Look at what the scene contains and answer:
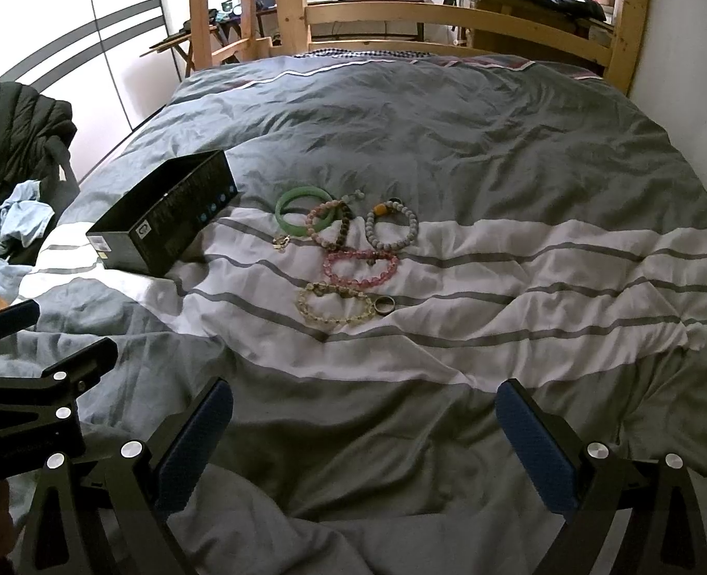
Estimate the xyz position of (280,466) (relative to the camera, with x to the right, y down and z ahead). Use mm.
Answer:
(-57, 137, 214)

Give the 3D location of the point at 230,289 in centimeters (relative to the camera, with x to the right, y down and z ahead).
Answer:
(-12.2, 0.2, 30.2)

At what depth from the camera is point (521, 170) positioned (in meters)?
0.36

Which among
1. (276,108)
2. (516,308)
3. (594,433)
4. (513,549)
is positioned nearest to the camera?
(513,549)

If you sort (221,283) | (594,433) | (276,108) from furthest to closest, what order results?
(276,108), (221,283), (594,433)

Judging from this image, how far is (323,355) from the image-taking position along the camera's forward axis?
0.913 ft

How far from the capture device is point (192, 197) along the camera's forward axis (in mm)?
325

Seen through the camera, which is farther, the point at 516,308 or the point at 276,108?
the point at 276,108

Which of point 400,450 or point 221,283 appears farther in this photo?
point 221,283

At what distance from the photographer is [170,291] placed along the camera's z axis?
0.960ft

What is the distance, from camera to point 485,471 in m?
0.21

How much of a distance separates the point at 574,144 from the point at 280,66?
68.0cm

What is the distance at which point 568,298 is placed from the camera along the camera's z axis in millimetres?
267

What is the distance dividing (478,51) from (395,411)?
1039mm

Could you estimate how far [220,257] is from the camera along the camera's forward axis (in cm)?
32.0

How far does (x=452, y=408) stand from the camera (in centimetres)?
23.6

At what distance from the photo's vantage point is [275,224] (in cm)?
37.2

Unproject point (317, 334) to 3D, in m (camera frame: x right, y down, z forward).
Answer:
(-0.033, 0.043, 0.292)

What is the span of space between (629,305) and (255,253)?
16.79 inches

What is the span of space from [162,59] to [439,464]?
3056mm

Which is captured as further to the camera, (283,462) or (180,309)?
(180,309)

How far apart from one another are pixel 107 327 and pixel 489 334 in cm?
36.2

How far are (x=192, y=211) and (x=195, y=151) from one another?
23.2 centimetres
